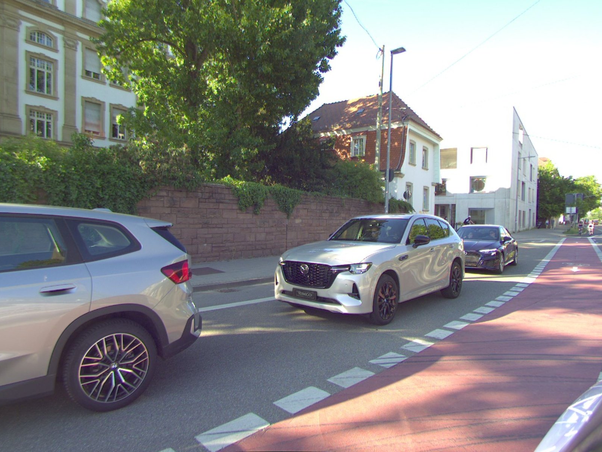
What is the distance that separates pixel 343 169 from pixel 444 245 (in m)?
13.5

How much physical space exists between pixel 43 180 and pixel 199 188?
4.09 metres

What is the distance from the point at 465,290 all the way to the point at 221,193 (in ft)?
24.5

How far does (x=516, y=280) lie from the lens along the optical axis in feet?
32.3

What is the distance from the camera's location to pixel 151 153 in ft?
37.2

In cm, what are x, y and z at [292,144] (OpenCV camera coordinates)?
(-48, -413, 1968)

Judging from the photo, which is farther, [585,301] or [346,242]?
[585,301]

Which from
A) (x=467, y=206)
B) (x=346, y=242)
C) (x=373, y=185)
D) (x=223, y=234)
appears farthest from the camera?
(x=467, y=206)

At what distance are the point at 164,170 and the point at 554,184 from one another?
78078 mm

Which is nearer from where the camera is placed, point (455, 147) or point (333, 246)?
point (333, 246)

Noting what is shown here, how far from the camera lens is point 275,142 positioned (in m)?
15.2

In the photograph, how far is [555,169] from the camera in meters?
70.6

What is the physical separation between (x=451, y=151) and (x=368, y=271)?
5006 cm

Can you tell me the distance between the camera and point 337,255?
5.47 meters

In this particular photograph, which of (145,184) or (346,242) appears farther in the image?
(145,184)

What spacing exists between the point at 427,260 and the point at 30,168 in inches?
344

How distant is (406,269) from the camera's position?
19.9ft

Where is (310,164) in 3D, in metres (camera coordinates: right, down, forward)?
(0.47, -2.88, 18.04)

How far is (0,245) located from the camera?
10.1 feet

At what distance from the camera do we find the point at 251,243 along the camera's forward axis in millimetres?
13023

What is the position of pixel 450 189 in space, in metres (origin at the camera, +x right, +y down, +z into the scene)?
(18.11, -4.29, 46.47)

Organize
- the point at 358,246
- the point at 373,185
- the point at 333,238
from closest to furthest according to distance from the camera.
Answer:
the point at 358,246, the point at 333,238, the point at 373,185

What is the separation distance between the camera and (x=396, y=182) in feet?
85.4
